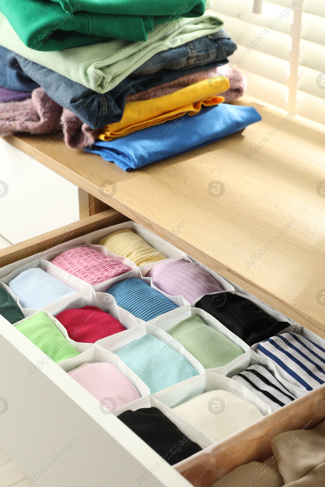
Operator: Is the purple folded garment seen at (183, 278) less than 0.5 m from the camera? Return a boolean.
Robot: false
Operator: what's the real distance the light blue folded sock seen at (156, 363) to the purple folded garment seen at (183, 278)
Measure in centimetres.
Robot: Best guess: 13.9 cm.
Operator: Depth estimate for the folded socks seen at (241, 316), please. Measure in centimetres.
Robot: 80.6 cm, roughly.
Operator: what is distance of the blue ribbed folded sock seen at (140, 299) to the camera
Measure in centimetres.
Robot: It's roughly 83.4 cm from the lens.
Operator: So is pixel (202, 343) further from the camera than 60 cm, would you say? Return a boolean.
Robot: true
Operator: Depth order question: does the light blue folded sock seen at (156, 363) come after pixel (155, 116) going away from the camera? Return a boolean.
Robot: false
